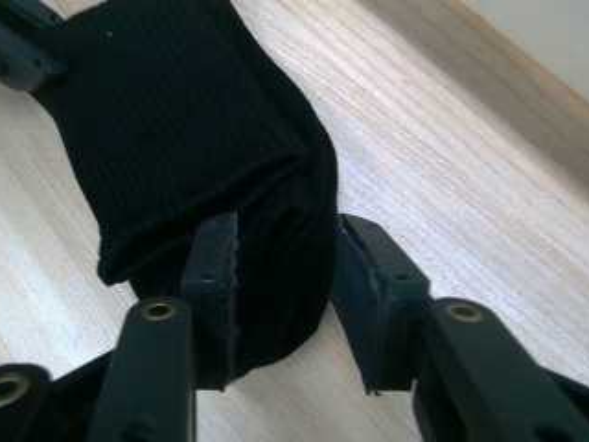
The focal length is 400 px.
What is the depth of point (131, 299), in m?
0.15
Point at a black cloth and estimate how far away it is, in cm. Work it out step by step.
Position in the image: (196, 140)
Edge pixels: (96, 216), (326, 133)
Size in pixels = √((326 - 96)² + (216 - 133)²) = 245 px
True size ≈ 7.9 cm
Distance from the camera = focal length × true size / size in pixels = 400 × 7.9 / 245 = 12.9 cm
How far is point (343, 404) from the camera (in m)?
0.13
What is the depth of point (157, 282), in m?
0.13
